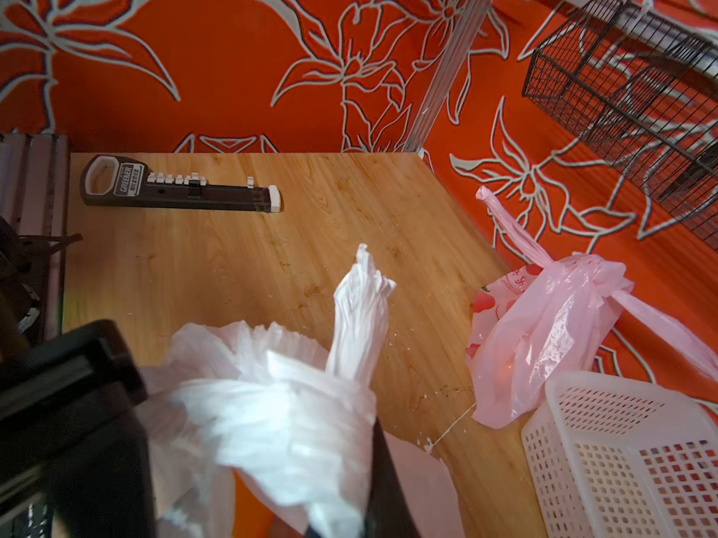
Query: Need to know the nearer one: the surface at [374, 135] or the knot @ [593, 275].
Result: knot @ [593, 275]
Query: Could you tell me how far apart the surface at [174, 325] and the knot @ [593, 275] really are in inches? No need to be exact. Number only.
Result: 20
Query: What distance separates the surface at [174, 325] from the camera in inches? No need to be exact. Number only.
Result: 15
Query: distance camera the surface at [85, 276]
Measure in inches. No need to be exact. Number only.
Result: 15
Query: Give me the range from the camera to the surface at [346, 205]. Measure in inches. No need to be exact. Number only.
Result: 24
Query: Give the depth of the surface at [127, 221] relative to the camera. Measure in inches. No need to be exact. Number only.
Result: 17
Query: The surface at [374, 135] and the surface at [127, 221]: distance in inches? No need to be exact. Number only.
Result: 22
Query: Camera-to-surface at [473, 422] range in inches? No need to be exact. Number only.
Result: 16
